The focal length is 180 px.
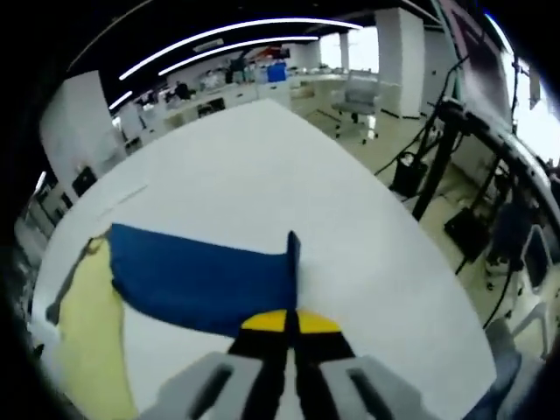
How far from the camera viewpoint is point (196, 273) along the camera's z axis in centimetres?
18.0

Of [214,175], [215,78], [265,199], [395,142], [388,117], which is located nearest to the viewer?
[265,199]

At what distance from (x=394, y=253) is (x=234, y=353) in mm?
174

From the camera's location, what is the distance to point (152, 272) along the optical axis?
0.606 feet

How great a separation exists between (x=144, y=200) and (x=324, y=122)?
2.82 m

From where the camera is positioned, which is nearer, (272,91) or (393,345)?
(393,345)

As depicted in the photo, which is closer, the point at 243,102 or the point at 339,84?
the point at 243,102

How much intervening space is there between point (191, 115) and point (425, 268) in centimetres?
464.7

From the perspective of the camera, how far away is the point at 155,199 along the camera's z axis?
308 millimetres

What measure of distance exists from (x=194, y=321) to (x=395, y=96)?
396.9 cm

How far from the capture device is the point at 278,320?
0.310 ft

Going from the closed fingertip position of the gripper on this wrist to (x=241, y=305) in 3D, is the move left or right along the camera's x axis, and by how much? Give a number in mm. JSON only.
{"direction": "left", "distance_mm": 53}

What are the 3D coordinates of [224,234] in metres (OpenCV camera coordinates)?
(-0.079, 0.010, 0.219)

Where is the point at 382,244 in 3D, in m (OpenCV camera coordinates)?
(0.101, 0.020, 0.178)

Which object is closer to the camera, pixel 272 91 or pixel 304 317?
pixel 304 317

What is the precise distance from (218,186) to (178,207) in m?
0.08

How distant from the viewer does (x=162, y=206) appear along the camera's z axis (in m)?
0.29

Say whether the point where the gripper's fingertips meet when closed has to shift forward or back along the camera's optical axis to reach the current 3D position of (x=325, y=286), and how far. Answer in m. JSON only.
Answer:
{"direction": "forward", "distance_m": 0.032}

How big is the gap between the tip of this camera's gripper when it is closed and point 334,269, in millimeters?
55

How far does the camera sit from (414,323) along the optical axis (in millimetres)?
118

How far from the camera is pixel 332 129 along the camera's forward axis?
7.437 ft

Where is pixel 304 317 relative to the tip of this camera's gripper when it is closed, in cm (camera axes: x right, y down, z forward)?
(-0.2, -0.1, -2.7)

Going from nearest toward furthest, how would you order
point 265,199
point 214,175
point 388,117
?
point 265,199 < point 214,175 < point 388,117

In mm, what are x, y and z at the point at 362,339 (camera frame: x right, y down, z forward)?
(61, 94, 122)

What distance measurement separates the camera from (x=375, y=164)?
1.67m

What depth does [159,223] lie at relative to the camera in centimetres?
25.6

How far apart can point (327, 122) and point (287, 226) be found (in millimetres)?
2813
